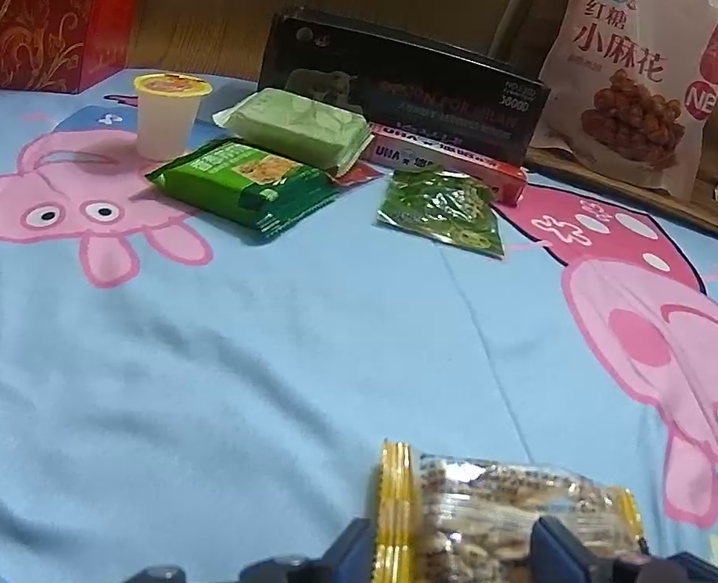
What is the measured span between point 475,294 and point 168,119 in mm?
193

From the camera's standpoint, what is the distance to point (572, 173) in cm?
48.9

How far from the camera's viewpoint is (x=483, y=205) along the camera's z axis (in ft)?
1.147

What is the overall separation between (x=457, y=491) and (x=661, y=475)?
117mm

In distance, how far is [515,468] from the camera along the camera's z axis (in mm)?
151

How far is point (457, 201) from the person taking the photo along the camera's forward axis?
34.5 cm

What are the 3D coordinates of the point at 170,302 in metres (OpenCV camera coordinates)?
(-0.073, 0.002, 0.217)

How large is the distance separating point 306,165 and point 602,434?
7.92 inches

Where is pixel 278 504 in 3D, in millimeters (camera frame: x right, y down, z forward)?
(-24, 60, 159)

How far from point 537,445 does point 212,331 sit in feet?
0.420

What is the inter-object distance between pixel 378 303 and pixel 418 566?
0.447ft

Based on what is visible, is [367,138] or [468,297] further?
[367,138]

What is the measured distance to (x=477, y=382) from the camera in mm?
225

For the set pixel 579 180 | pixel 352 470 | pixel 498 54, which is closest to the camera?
pixel 352 470

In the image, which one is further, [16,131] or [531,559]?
[16,131]

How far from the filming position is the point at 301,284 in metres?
0.249

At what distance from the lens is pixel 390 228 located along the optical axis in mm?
313

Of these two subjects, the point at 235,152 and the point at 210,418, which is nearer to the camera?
the point at 210,418

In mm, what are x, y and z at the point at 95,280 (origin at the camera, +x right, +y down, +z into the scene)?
(-106, -8, 218)

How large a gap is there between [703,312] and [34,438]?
38.4 centimetres

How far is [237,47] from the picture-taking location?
1.744 ft

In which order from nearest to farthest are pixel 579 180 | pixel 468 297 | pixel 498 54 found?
pixel 468 297 → pixel 579 180 → pixel 498 54

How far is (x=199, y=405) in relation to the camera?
0.594 ft
